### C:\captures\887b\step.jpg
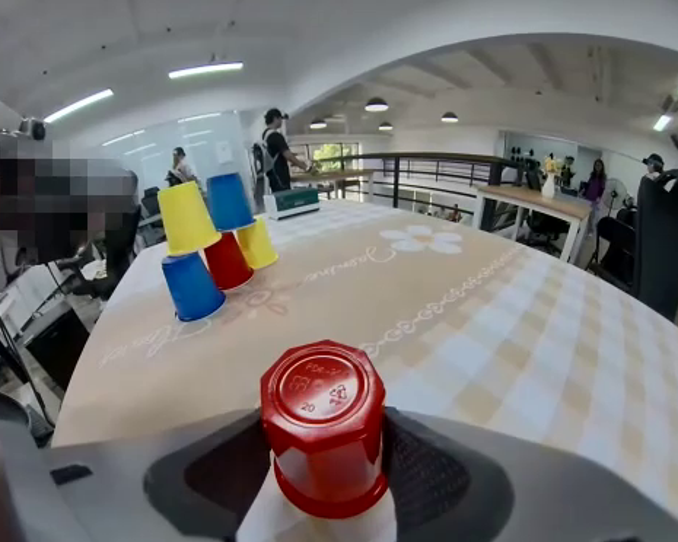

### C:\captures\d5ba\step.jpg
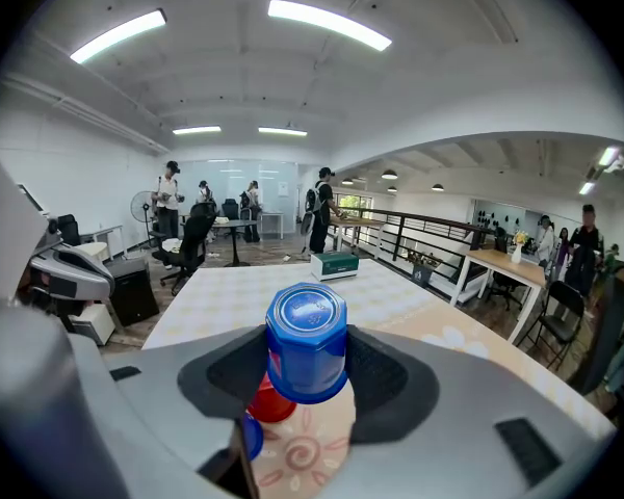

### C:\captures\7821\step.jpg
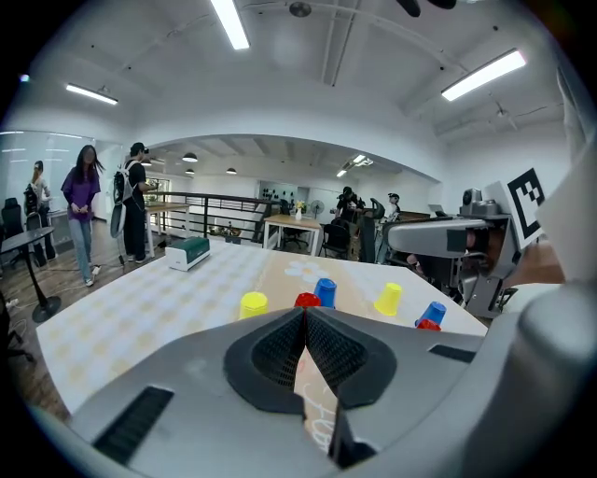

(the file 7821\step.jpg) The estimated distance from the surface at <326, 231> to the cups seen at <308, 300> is 2.09 m.
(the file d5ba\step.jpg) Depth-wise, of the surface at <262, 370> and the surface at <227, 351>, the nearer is the surface at <227, 351>.
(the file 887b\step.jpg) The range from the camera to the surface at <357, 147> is 5.37 m.
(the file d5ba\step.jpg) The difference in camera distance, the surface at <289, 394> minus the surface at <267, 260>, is -2.57 m.
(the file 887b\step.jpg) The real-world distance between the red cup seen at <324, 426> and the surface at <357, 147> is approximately 6.21 m.
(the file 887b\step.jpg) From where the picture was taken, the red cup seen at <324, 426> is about 0.06 m away.
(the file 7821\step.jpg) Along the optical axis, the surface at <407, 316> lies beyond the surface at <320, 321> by 0.24 m.
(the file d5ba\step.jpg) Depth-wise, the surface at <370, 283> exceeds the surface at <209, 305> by 0.18 m.
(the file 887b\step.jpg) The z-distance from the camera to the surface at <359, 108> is 4.88 m.
